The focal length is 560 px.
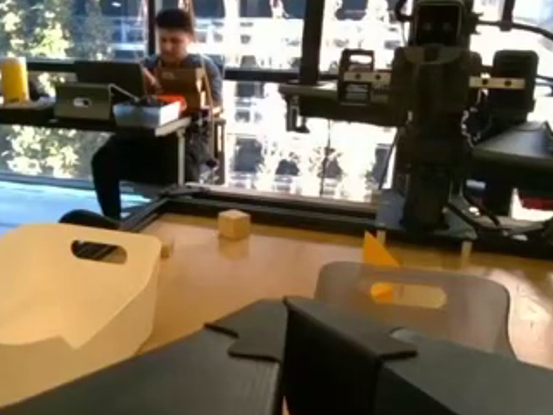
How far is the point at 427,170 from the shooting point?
740 mm

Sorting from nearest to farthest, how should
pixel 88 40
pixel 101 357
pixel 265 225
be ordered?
pixel 101 357 → pixel 265 225 → pixel 88 40

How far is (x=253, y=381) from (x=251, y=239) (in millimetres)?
669

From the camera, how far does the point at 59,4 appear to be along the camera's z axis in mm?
2789

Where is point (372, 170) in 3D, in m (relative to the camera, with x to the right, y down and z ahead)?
(0.433, -0.169, 2.629)

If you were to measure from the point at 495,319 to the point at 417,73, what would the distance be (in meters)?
0.248

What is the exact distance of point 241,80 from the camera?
104.99 inches

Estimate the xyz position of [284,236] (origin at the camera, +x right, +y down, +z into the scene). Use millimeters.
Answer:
(8, 39, 754)

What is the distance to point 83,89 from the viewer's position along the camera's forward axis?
71.82 inches

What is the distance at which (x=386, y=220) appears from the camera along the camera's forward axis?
30.87 inches

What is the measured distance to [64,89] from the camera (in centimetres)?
184.5

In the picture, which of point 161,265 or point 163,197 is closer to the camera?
point 161,265

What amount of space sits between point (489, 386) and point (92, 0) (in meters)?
3.049

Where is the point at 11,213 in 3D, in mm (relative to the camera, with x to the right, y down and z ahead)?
(-1366, 30, 2769)

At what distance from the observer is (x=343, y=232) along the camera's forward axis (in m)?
0.783

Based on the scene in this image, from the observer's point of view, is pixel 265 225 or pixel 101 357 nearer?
pixel 101 357

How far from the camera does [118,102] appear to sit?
1.881 m

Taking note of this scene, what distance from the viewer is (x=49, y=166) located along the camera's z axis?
3134 mm

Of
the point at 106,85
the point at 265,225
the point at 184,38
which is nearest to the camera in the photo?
the point at 265,225

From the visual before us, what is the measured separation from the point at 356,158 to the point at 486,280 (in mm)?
2201

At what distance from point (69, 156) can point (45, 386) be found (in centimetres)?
297.4

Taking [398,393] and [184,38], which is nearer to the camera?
[398,393]

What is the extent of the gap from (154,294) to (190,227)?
300 mm
